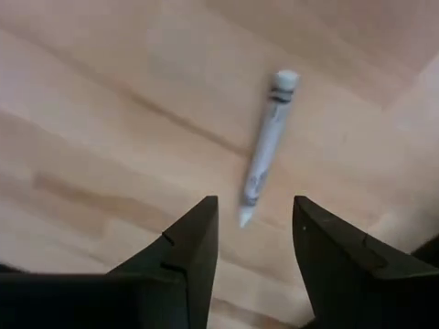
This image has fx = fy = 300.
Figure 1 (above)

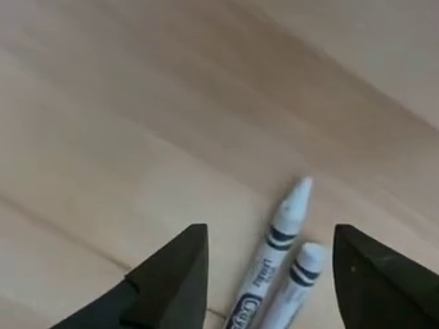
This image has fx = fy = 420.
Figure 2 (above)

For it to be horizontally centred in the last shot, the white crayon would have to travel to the left.
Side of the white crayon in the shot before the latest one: right.
